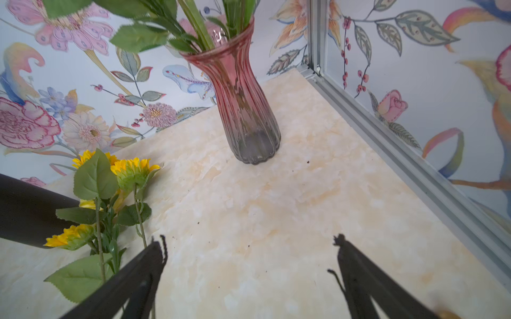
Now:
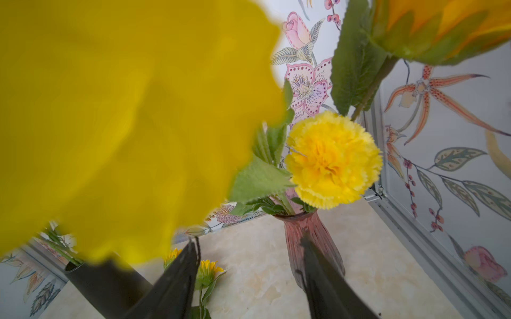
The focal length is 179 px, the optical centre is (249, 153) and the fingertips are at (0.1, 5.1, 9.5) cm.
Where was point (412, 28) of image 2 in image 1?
out of view
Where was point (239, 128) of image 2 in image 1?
out of view
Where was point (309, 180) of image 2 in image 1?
out of view
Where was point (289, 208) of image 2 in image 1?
[205, 36]
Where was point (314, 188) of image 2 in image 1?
out of view
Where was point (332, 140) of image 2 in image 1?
out of view
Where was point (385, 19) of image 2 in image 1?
out of view
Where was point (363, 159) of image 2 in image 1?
out of view
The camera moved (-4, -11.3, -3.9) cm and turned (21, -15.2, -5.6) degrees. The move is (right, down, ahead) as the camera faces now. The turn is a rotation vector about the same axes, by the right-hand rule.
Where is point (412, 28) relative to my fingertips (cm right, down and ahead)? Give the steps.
In image 1: out of view, so can't triangulate
Estimated depth ~ 8.2 cm
Right of the camera ~ 7.6 cm
Down from the camera ~ -5.4 cm
From the fingertips = (right, down, depth) - fingertips = (7.6, -5.4, 8.2) - (0.1, 5.1, 9.5) = (7.5, -10.5, -1.3) cm
Between the fingers? no
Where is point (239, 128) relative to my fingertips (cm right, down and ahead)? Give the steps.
In image 1: out of view, so can't triangulate
Estimated depth ~ 5.8 cm
Right of the camera = (x - centre x) * depth / focal length = (239 - 249) * 5.8 / 179 = -0.3 cm
Down from the camera = (y - centre y) * depth / focal length = (128 - 153) * 5.8 / 179 = -0.8 cm
From the fingertips = (right, down, depth) - fingertips = (-0.3, -0.8, 5.8) - (0.1, 5.1, 9.5) = (-0.4, -5.9, -3.7) cm
Between the fingers? no
